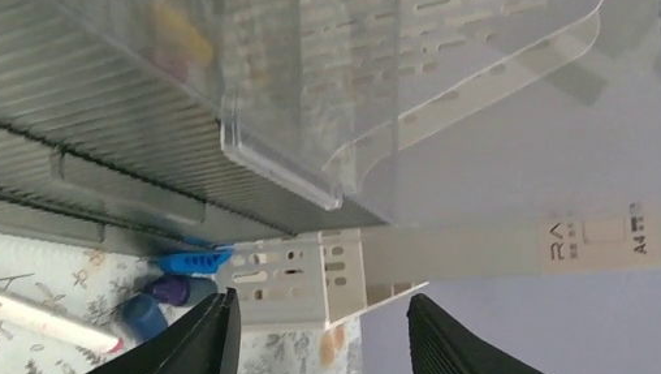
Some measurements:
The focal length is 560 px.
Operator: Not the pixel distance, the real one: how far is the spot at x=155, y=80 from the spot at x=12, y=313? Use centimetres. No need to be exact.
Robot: 18
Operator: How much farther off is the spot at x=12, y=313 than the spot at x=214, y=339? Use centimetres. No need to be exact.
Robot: 13
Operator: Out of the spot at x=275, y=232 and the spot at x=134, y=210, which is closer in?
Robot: spot at x=134, y=210
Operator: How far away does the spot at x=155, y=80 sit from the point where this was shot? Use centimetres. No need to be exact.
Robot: 11
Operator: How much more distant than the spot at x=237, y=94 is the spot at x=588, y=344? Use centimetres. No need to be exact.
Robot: 53
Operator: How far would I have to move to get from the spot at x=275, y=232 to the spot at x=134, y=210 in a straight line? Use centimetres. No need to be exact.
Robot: 8
